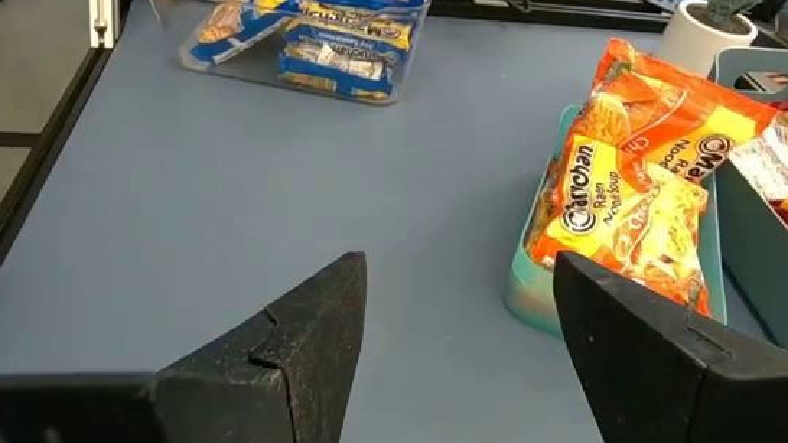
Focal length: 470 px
the small green tray @ (524, 293) left/right of gripper	Right.
gripper-frame vertical shift to the small green tray @ (524, 293)	Down by 11.0 cm.
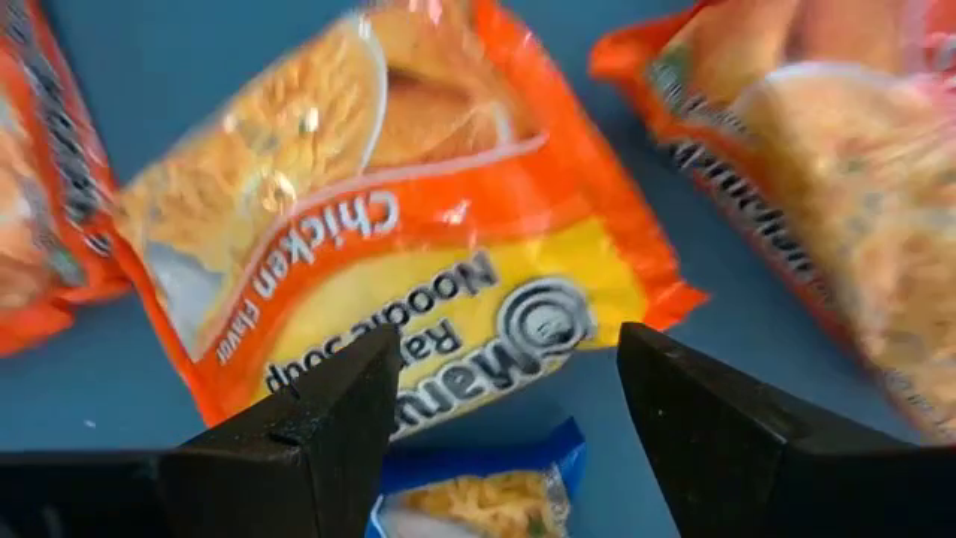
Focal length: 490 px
the orange chicken packet @ (411, 245) left/right of gripper	Left.
gripper-frame vertical shift to the orange chicken packet @ (411, 245)	Up by 2.0 cm.
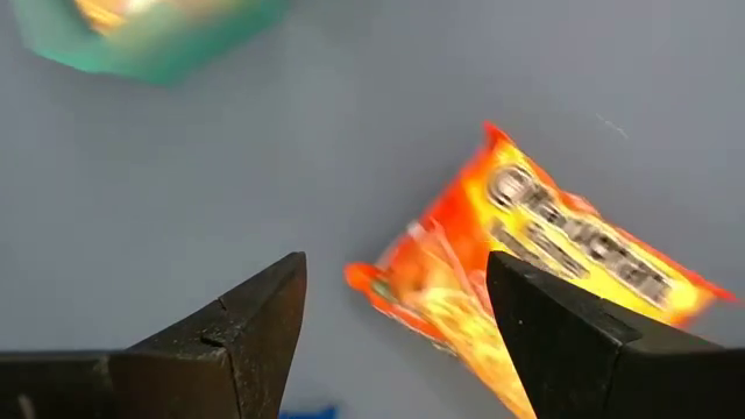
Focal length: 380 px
the orange packet @ (594, 248) left/right of gripper	Right.
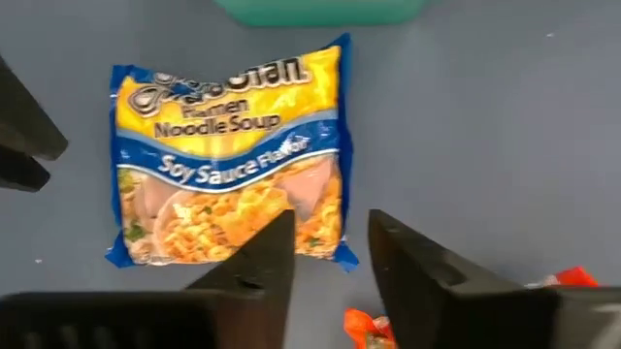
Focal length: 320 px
the packet @ (233, 154) left/right of gripper	Left.
